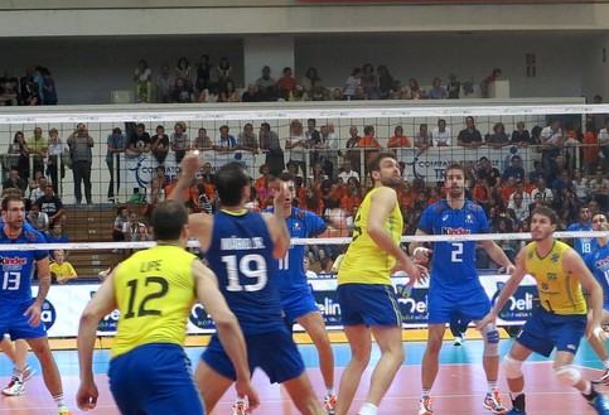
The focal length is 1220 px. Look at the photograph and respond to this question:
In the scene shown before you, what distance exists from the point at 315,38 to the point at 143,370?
26.0m

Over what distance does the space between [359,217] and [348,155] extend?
1339 centimetres

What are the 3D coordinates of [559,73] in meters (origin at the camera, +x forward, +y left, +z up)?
(32.42, -6.79, 3.56)

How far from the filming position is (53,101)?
1142 inches

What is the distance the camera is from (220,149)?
72.7ft

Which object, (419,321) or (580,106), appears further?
(419,321)

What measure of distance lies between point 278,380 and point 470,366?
26.4 feet

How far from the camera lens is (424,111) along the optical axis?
14744mm

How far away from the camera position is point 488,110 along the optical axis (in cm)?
1529

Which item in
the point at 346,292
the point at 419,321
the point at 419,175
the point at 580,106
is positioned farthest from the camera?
the point at 419,175

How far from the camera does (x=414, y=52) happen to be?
32.2m

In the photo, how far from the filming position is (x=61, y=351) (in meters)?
18.4

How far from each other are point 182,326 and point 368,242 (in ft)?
11.7

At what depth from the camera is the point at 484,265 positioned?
20180 mm

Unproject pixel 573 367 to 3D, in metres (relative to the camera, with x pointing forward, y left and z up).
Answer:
(9.34, -2.05, -1.22)

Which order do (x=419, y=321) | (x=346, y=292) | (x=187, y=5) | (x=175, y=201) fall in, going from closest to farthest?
(x=175, y=201) → (x=346, y=292) → (x=419, y=321) → (x=187, y=5)

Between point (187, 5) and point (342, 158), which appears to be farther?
point (187, 5)

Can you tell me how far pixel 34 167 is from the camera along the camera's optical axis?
76.3 feet

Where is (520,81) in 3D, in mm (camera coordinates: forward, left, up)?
(32342, -5730, 3350)

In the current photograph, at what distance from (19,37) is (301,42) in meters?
7.23

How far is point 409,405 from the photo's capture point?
1143cm

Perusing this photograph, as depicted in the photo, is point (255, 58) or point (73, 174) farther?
point (255, 58)

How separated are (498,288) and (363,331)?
33.4 ft
